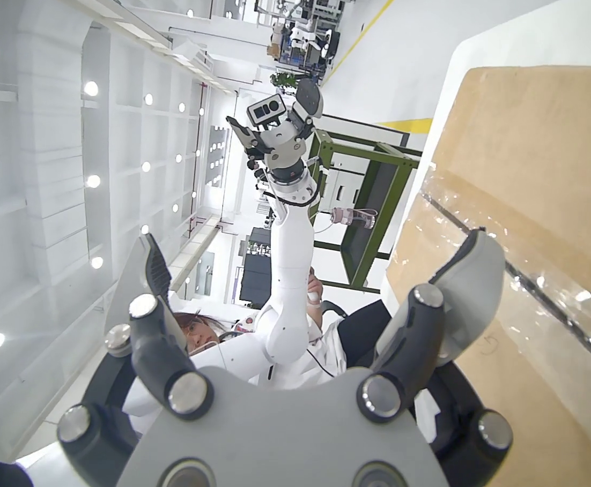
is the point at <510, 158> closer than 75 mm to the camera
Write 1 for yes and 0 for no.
0

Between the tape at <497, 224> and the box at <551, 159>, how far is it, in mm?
51 mm.

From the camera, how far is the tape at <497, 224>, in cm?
16.6 cm.

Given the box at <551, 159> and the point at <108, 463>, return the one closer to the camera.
The point at <108, 463>.

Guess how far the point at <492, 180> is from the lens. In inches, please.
6.8 in.

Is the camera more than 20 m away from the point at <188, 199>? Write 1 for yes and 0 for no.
0

